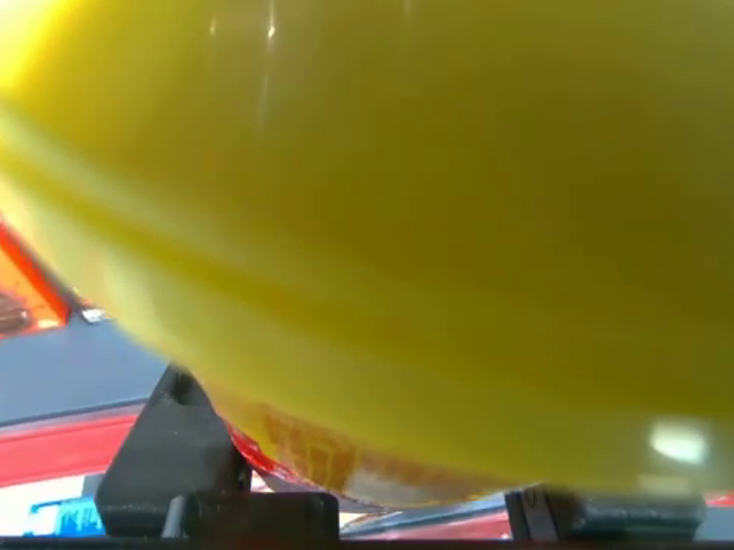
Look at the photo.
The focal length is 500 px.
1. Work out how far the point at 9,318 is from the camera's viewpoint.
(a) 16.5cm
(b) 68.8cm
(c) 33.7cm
c
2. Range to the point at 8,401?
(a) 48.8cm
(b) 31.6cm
b
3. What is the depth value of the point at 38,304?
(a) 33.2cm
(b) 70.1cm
a
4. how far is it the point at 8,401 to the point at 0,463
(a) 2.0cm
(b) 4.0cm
b
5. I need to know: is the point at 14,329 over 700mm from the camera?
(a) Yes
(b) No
b
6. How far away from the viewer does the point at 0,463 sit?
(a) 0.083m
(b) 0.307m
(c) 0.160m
b
